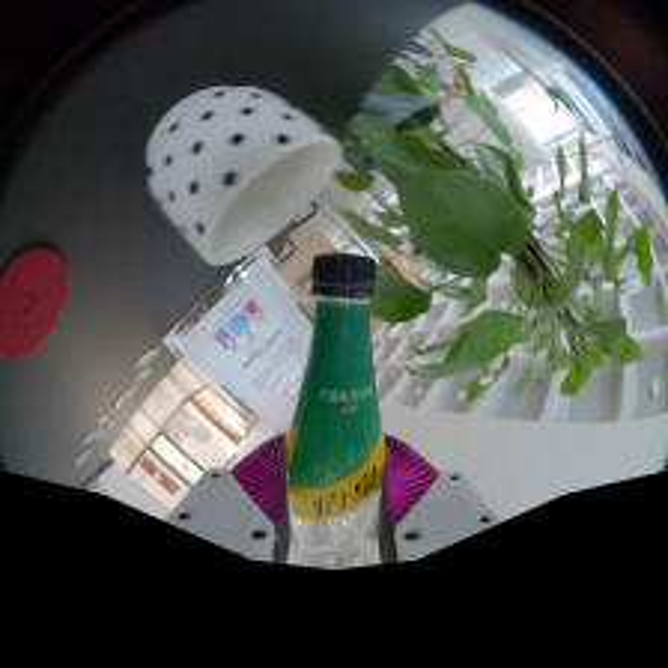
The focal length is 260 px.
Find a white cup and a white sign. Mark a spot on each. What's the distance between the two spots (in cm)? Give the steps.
White cup: at (228, 168), depth ≈ 7.4 cm
White sign: at (254, 338), depth ≈ 45.7 cm
Difference in the image plane ≈ 12.5 cm
Depth difference = 45.7 - 7.4 = 38.3 cm
Straight-line distance = √(difference in the image plane² + depth difference²) = √(12.5² + 38.3²) = 40.3 cm
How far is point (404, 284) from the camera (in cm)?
59.9
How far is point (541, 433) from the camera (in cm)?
179.5
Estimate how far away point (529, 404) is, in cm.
243.7
